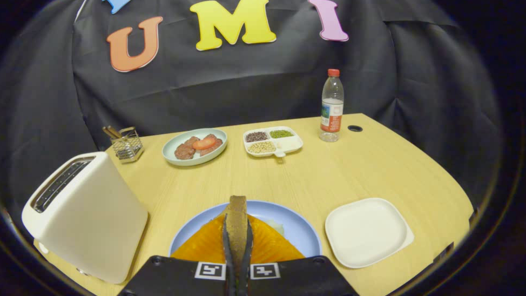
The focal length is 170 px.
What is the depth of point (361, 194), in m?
0.265
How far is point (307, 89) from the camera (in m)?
0.742
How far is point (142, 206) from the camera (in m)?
0.251
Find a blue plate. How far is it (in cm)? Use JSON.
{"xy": [300, 233], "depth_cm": 20.7}
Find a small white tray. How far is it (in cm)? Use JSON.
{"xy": [290, 143], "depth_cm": 47.7}
